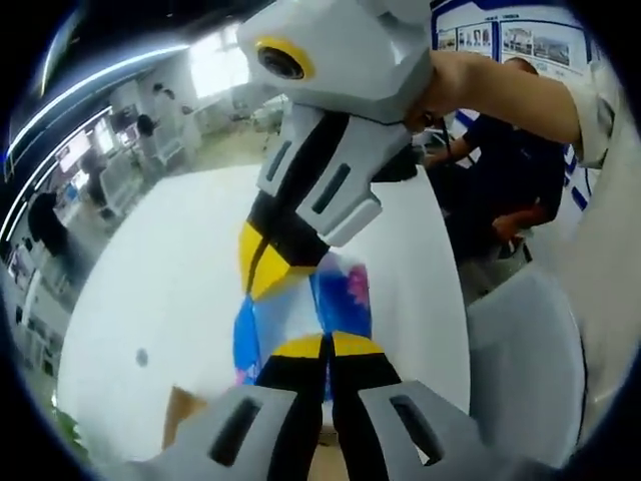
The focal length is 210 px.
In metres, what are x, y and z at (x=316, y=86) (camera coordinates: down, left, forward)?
(-0.064, 0.005, 0.072)

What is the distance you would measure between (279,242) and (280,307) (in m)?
0.048

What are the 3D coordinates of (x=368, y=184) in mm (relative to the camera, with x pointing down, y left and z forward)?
(-23, -17, 89)

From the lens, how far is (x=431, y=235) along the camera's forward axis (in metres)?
0.416

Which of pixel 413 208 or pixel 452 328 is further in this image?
pixel 413 208

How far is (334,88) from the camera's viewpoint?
6.9 centimetres

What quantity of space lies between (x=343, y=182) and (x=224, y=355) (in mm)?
335

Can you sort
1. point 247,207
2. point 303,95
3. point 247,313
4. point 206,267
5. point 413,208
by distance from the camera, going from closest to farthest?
point 303,95 < point 247,313 < point 206,267 < point 413,208 < point 247,207

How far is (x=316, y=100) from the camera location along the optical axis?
8.9 centimetres

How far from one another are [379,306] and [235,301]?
0.253m

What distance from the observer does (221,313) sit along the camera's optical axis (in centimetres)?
33.4

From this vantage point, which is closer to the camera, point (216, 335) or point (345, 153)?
point (345, 153)

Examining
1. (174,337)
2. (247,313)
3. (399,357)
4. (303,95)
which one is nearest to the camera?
(303,95)

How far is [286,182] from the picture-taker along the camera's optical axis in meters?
0.114

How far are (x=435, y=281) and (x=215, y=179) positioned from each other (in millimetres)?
747

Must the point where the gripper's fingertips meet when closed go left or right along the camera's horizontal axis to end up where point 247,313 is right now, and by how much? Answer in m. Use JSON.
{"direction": "left", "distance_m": 0.051}

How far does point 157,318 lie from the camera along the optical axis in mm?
320

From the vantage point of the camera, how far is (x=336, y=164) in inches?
3.77

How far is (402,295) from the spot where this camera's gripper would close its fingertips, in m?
0.251

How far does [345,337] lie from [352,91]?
0.111m

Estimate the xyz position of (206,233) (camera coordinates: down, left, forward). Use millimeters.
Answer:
(-13, 311, 480)

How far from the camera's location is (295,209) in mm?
109

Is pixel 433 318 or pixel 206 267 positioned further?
pixel 206 267

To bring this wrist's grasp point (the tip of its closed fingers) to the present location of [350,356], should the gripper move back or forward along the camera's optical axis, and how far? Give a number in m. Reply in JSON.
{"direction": "back", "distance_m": 0.046}

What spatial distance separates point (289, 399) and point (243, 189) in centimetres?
63.0

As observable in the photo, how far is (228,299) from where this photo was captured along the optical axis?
0.353m

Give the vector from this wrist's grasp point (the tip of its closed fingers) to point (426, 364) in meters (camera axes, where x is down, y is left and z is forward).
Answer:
(0.136, -0.148, 0.126)
